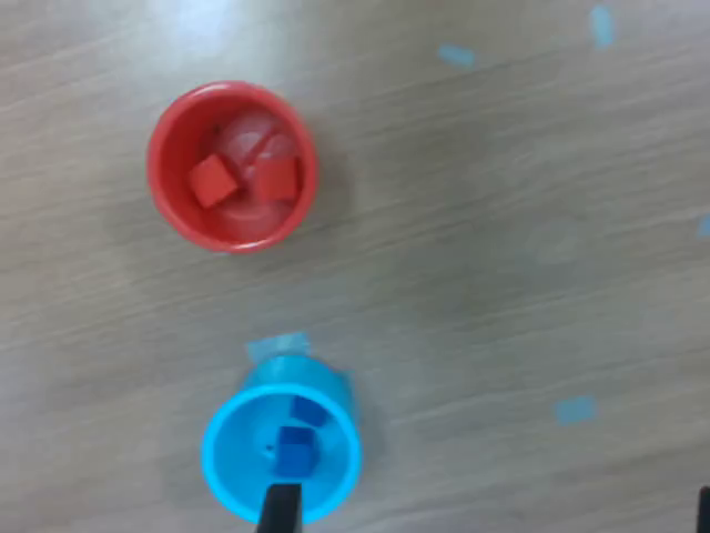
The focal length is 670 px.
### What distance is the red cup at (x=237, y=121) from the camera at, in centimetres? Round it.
44 centimetres.

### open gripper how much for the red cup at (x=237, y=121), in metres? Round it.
0.10 metres.

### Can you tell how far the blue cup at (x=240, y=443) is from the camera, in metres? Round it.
0.48 metres.

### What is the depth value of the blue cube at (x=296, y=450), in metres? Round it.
0.47 metres.

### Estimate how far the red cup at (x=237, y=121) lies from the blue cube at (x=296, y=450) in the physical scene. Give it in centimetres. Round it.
23 centimetres.

